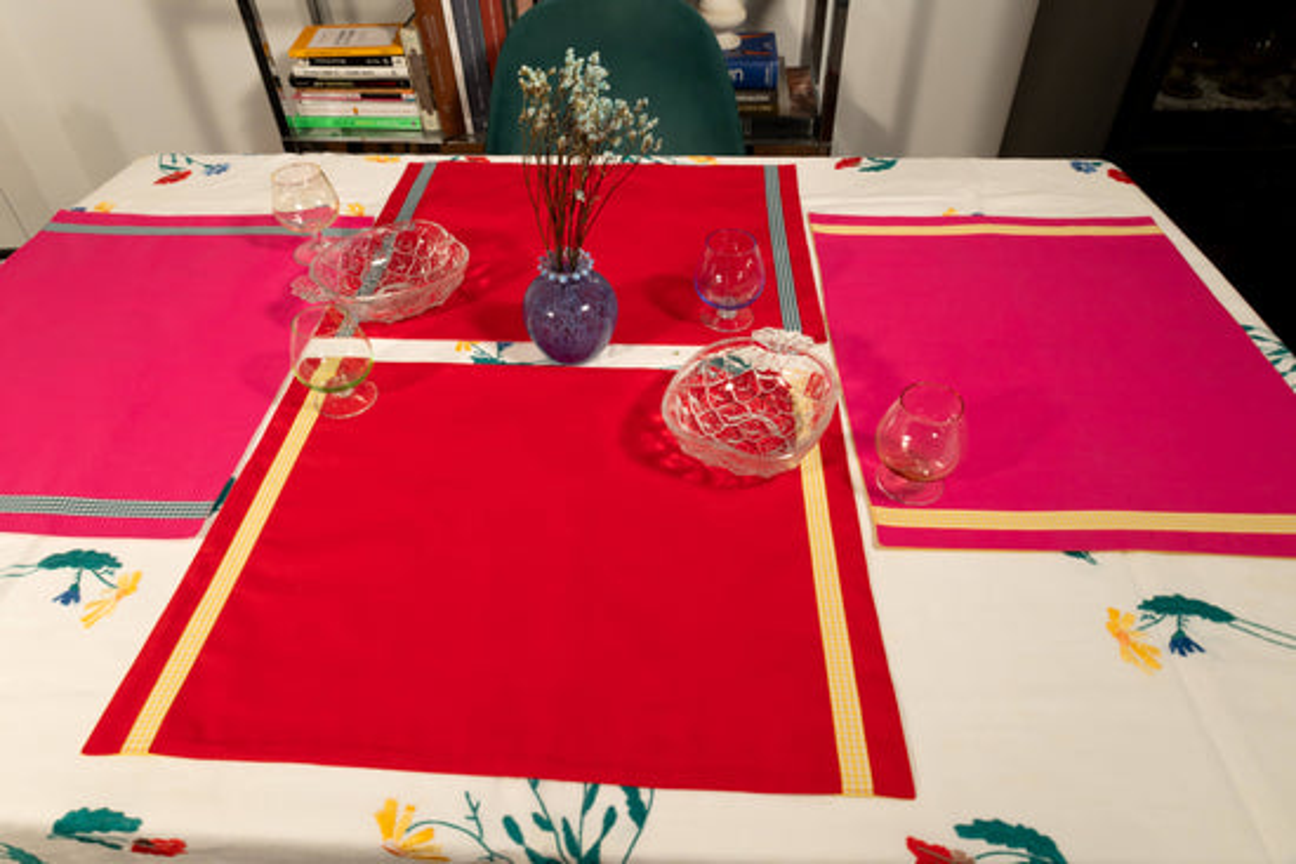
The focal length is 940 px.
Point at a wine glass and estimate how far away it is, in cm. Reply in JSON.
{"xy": [920, 443], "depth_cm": 64.3}
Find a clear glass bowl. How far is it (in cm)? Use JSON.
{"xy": [752, 403], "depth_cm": 74.1}
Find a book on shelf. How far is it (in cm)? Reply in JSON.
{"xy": [354, 123], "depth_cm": 143.3}
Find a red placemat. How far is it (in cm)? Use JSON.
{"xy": [524, 599], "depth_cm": 60.7}
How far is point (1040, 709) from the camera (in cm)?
55.6
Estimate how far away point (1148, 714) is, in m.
0.553
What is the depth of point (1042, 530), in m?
0.635
